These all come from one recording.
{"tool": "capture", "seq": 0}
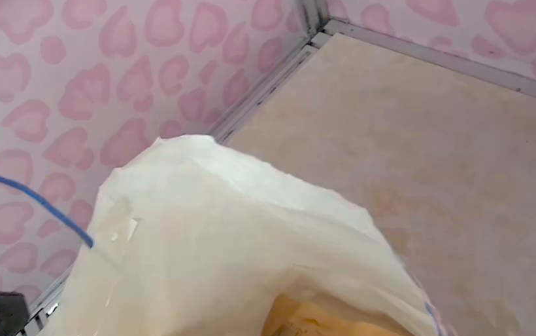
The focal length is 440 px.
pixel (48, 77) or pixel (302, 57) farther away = pixel (302, 57)
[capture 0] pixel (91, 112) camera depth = 23.4 in
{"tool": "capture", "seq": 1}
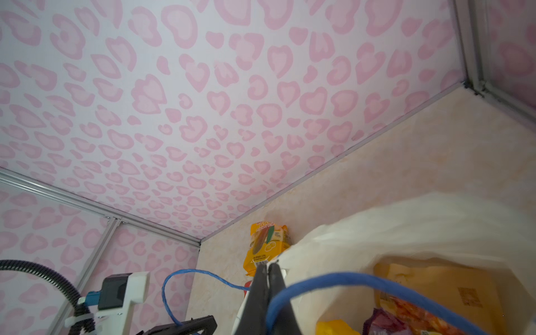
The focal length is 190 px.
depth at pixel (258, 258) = 20.6 in
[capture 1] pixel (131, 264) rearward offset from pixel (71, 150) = 7.6 in
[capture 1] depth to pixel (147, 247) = 34.4 in
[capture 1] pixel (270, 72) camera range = 17.4 in
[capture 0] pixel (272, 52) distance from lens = 31.4 in
